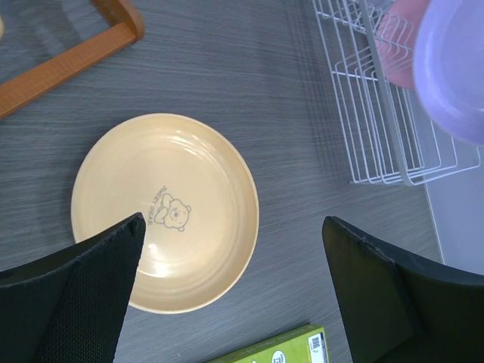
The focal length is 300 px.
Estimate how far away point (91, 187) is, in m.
0.261
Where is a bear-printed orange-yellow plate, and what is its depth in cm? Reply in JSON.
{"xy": [165, 166], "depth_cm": 31.8}
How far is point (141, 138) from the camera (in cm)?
30.0
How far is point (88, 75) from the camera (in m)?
0.299
